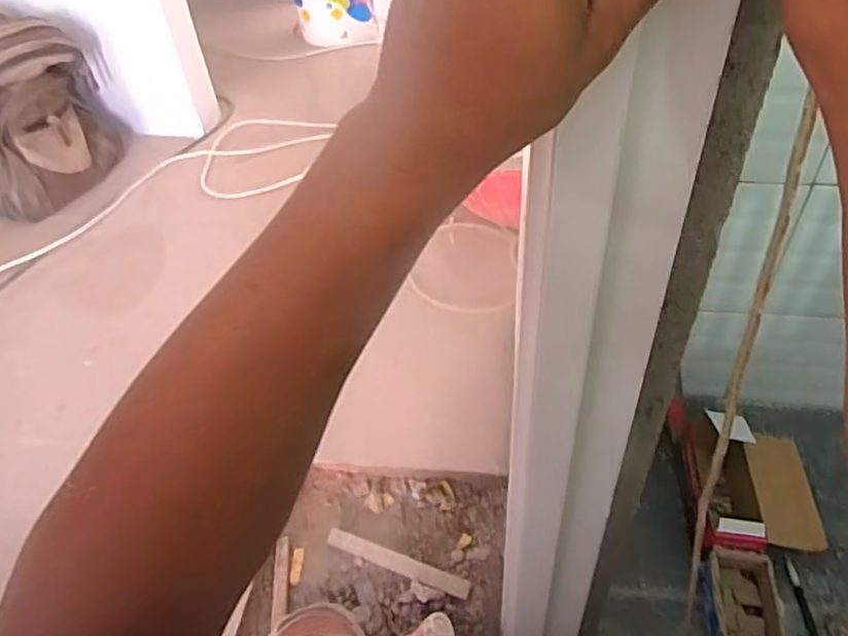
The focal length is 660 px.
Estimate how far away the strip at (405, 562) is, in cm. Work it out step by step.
Edges: (328, 536), (469, 592)
True span ≈ 23.1 cm
Span in the image = √((469 − 328)² + (592 − 536)²) = 152 px
Distance from the camera = focal length × true span ÷ span in the image = 660 × 23.1 ÷ 152 = 100.3 cm
